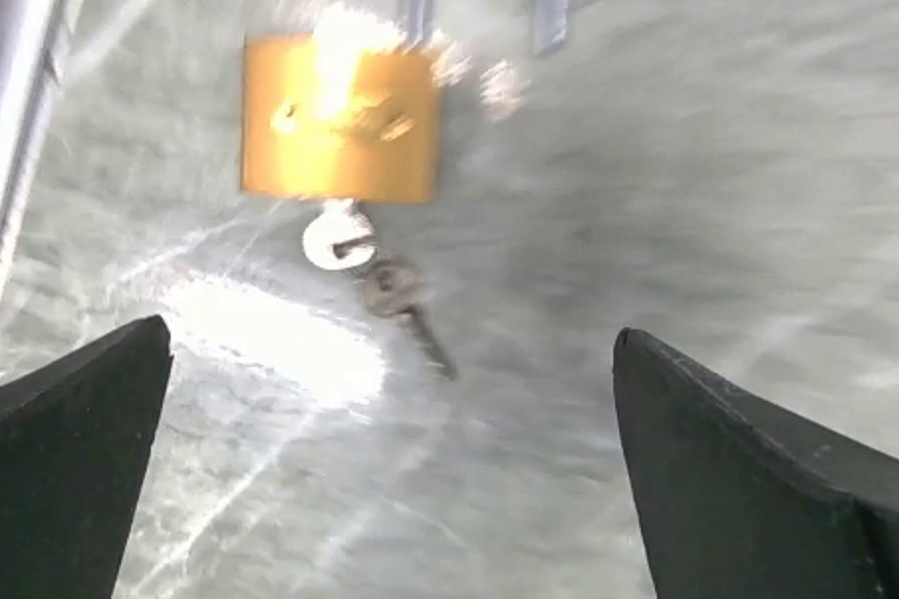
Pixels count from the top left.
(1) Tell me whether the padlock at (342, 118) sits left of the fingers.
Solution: yes
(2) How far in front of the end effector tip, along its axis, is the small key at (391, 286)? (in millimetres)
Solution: The small key at (391, 286) is 69mm ahead.
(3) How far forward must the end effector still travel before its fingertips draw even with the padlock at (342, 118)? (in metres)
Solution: About 0.089m, forward only.
